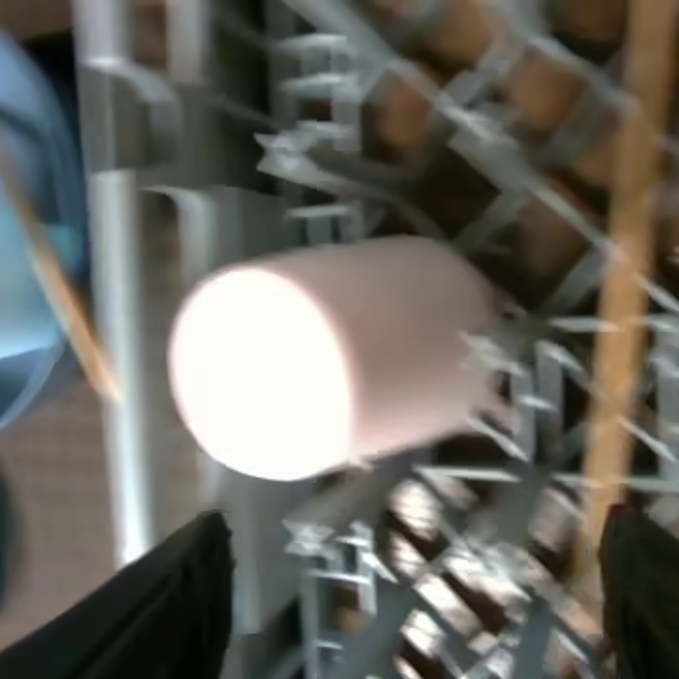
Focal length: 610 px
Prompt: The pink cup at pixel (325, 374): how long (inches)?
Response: I make the pink cup at pixel (325, 374) about 4.1 in.

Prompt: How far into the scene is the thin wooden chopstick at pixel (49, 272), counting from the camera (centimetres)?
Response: 24.3 cm from the camera.

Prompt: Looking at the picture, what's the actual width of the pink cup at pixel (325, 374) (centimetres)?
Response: 6.0 cm, roughly.

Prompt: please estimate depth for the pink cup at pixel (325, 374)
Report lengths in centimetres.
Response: Close to 14.5 cm.

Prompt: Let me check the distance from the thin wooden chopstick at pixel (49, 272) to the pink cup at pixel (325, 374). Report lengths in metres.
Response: I get 0.161 m.

